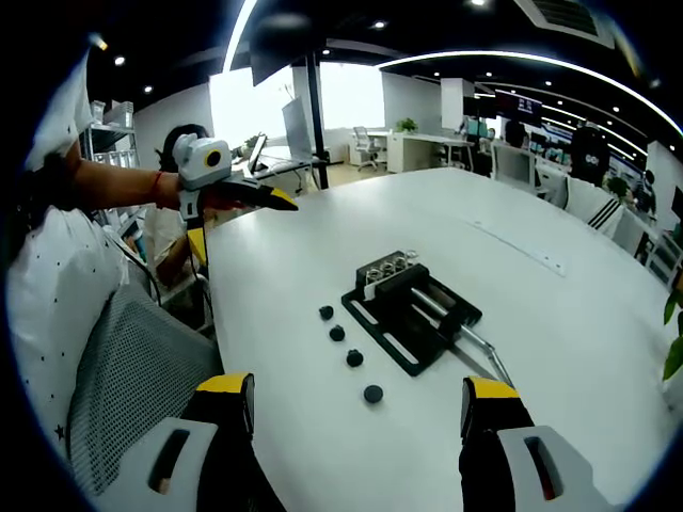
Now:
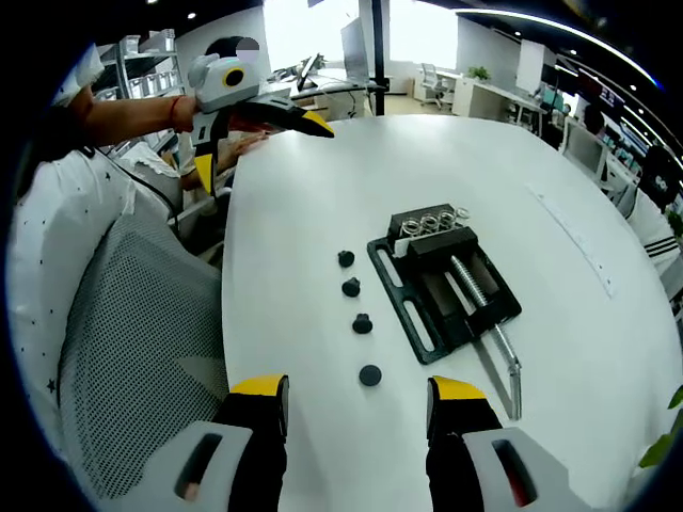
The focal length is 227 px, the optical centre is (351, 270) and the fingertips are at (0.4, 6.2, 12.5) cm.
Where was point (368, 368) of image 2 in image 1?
[370, 388]
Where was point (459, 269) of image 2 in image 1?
[420, 296]
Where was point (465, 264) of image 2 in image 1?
[424, 291]
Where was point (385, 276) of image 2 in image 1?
[362, 319]
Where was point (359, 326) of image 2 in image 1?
[352, 360]
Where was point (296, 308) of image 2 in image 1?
[293, 358]
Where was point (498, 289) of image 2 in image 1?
[456, 302]
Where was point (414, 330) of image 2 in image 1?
[398, 352]
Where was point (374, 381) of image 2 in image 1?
[377, 397]
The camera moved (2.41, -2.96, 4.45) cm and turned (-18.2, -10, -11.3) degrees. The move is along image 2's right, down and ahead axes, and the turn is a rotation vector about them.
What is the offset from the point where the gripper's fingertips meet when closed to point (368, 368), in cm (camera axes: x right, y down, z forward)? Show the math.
Same point in image 1: (370, 388)
Lens distortion: too large to triangulate
Estimated depth ≈ 17.9 cm
Right of the camera ≈ 1.5 cm
Down from the camera ≈ 8.3 cm
Offset = (right, down, depth) − fingertips = (1.5, 8.3, 17.9) − (0.4, 6.2, 12.5) = (1.1, 2.1, 5.4) cm
Between the fingers? no
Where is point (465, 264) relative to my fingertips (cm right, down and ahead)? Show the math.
Same point in image 1: (424, 291)
Lens distortion: too large to triangulate
Estimated depth ≈ 22.2 cm
Right of the camera ≈ 12.3 cm
Down from the camera ≈ -0.7 cm
Offset = (right, down, depth) − fingertips = (12.3, -0.7, 22.2) − (0.4, 6.2, 12.5) = (11.9, -6.9, 9.7) cm
Between the fingers? no
